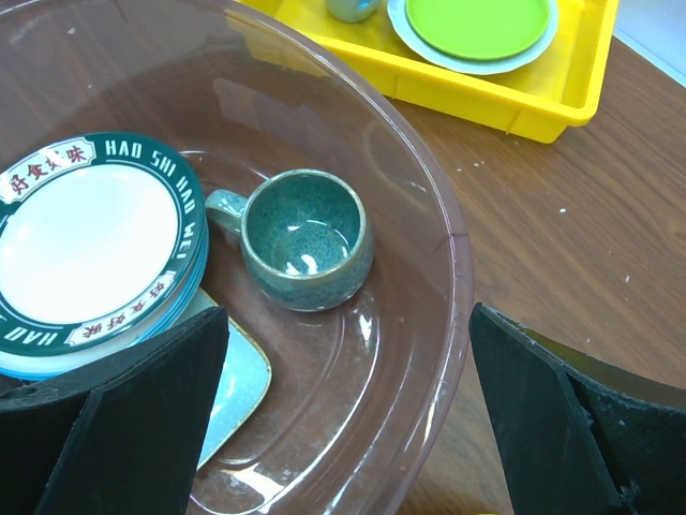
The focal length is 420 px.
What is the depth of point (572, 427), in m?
0.080
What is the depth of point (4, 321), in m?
0.307
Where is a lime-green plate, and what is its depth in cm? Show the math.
Pixel: (467, 29)
Endpoints: (415, 30), (545, 30)
Size in the image = 545 − 415 = 130 px
True size ≈ 13.3 cm
Distance from the camera = focal length × true size / size in the image = 420 × 13.3 / 130 = 43.0 cm
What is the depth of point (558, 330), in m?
0.373
